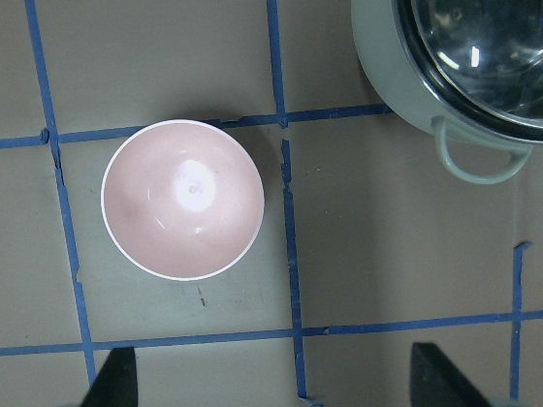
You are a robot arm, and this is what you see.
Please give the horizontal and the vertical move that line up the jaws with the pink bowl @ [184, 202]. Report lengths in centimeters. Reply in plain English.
Move 6.6 cm to the left and 1.8 cm up.

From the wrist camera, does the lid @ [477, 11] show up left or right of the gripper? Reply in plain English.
Right, judging by the image.

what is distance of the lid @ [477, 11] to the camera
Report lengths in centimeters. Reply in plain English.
The depth is 39.4 cm.

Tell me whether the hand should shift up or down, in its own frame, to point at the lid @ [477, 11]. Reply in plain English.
In the gripper's own frame, the vertical direction toward the lid @ [477, 11] is up.

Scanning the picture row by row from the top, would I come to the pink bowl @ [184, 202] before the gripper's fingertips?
Yes.

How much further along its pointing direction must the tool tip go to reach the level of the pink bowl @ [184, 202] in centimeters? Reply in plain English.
31.3 cm more.

